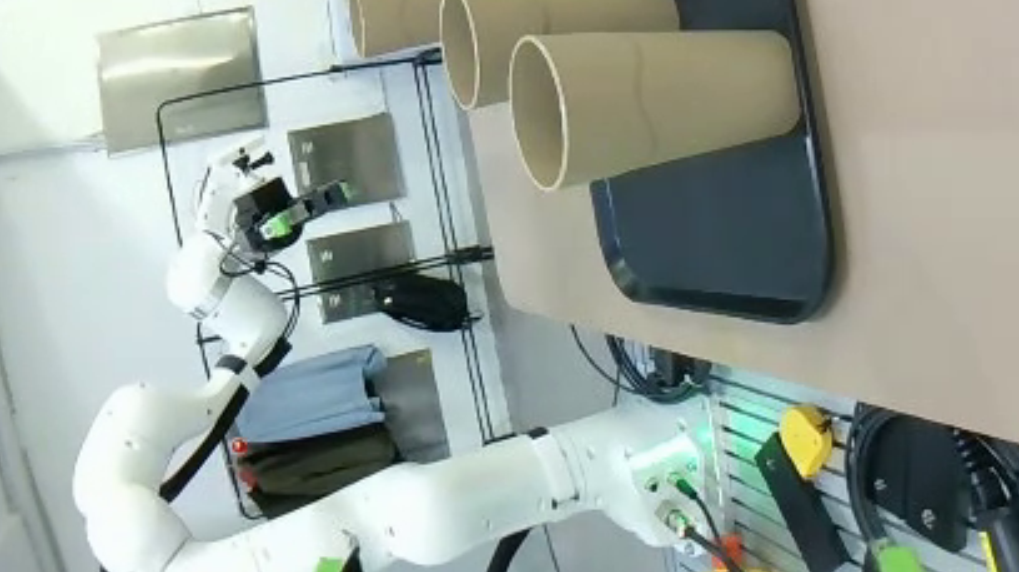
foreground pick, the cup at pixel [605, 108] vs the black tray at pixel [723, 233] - the cup
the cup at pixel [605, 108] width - 72 mm
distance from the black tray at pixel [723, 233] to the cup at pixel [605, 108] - 214 mm
